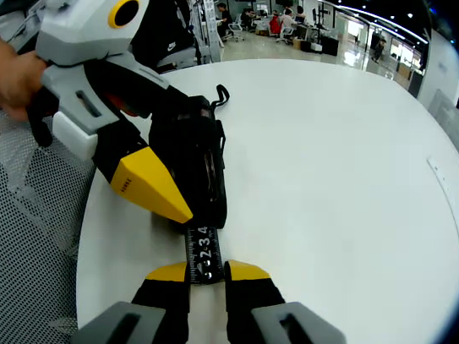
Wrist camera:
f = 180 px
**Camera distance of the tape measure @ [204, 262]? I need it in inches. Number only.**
4.1

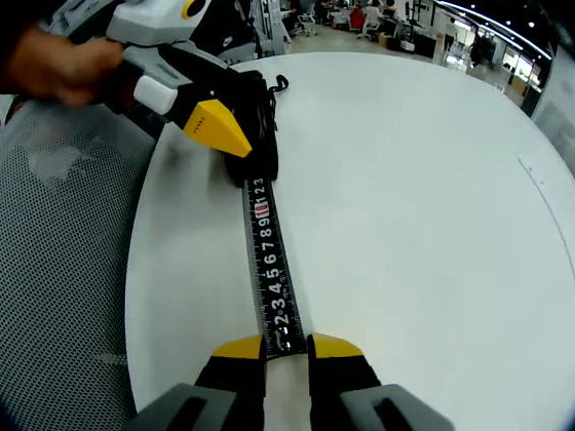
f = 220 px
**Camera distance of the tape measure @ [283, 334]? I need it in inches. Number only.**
4.2

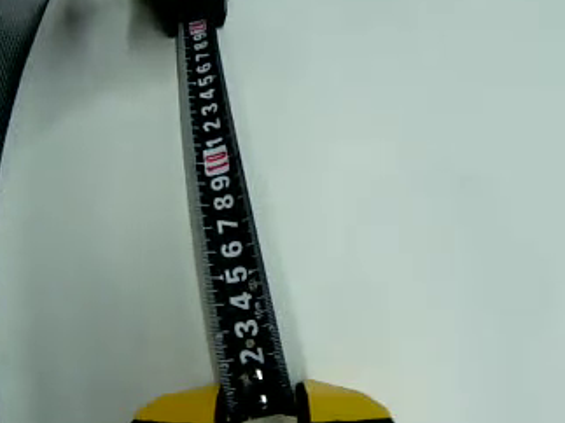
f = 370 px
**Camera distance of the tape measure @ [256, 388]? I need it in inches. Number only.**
4.2

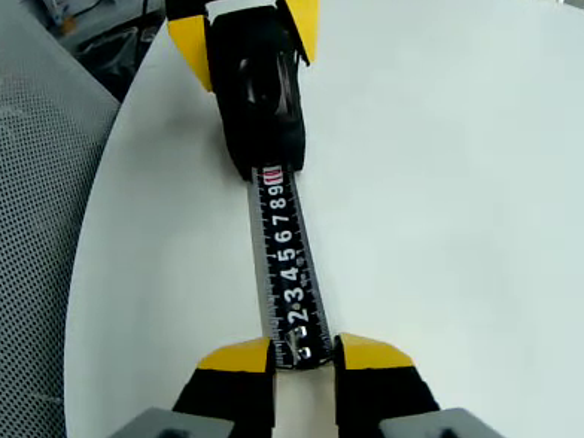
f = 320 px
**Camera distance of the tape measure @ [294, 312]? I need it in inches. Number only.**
4.8

